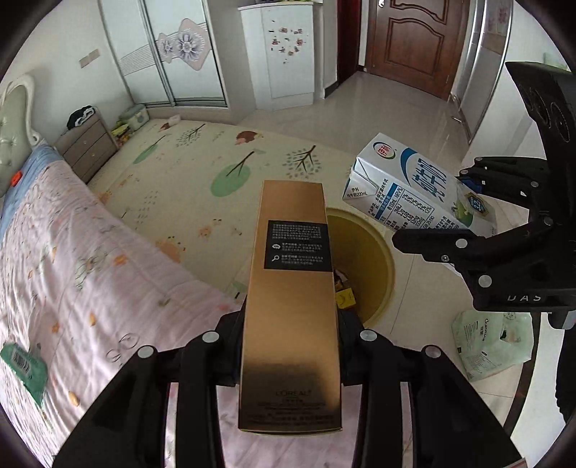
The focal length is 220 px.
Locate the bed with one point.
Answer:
(72,270)

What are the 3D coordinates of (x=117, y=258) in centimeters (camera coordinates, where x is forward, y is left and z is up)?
(16.9, 16.9, -1.8)

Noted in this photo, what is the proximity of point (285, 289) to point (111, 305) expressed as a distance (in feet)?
0.513

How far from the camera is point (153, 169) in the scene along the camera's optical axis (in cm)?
104.0

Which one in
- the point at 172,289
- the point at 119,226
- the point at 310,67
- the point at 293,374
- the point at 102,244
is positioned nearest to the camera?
the point at 293,374

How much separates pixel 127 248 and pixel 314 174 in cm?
83.6

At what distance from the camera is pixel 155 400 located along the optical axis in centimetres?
4.7

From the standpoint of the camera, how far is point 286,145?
1.038 m

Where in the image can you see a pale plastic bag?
(493, 341)

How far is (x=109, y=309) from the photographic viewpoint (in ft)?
0.431

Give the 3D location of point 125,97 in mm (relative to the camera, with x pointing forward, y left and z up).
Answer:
(1260, 1473, 1294)

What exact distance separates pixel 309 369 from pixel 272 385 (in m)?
0.014

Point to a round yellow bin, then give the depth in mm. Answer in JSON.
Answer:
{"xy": [387, 252], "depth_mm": 433}

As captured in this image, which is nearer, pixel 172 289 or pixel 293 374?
pixel 293 374

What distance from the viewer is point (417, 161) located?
4.89 inches

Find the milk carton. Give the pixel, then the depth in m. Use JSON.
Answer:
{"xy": [413, 190], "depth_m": 0.108}

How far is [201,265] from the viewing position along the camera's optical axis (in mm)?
730

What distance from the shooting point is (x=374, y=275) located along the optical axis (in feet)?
1.637

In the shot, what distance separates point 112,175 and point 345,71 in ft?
6.665

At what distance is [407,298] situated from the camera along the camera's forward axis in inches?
25.72

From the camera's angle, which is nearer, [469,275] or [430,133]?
[469,275]
